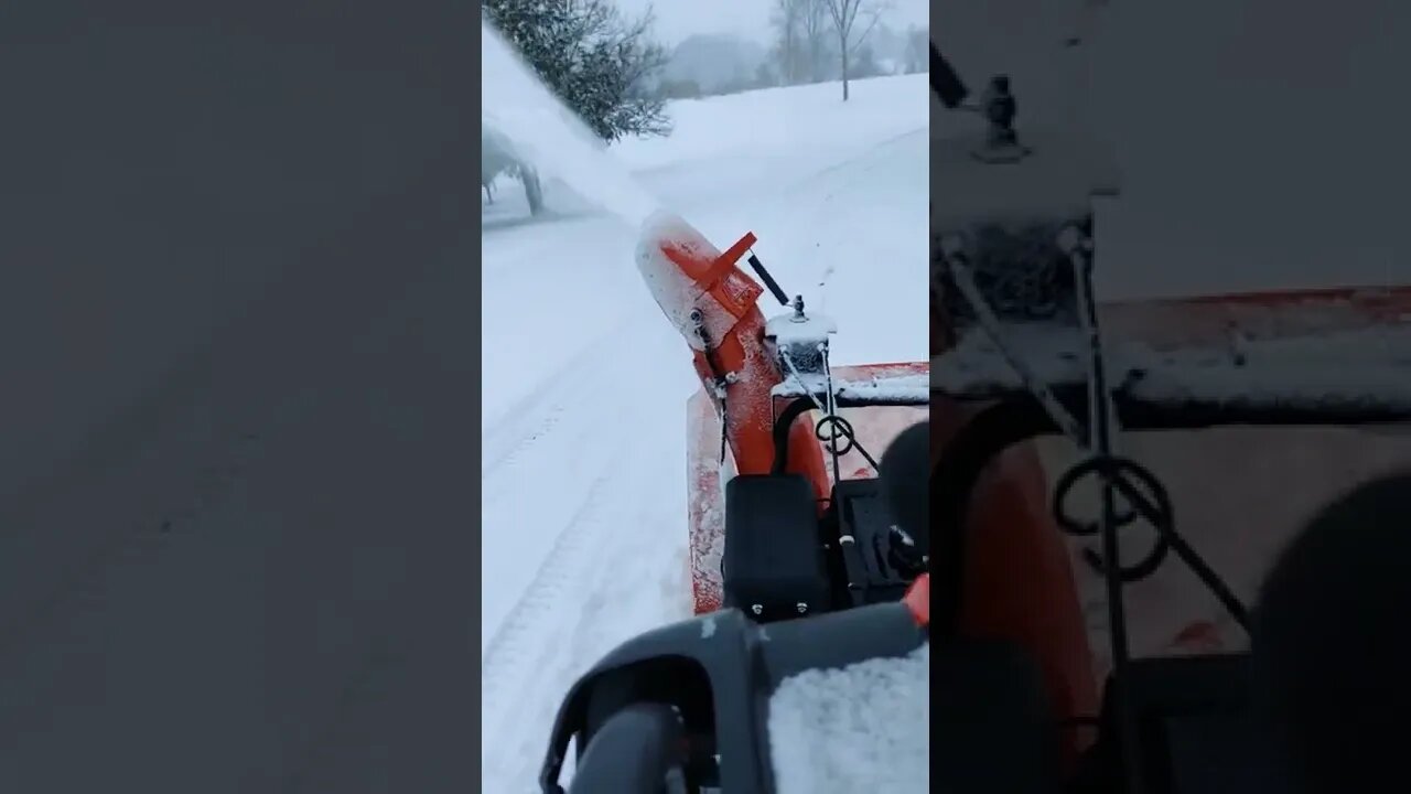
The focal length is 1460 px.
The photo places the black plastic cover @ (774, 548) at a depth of 8 ft.
